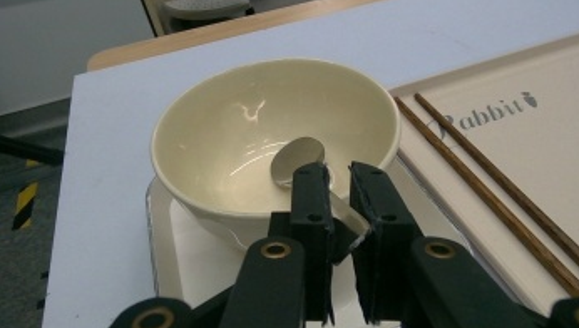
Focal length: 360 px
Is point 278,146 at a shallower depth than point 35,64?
Yes
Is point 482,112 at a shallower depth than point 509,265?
No
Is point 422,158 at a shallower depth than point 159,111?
Yes
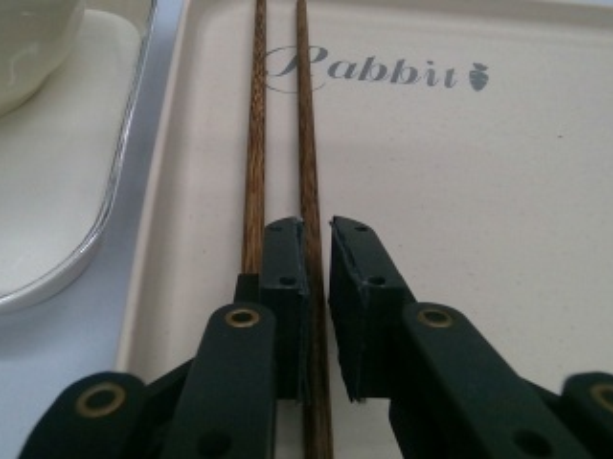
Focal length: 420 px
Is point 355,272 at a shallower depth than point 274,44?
Yes
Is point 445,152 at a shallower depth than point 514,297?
No
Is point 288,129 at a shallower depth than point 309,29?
Yes
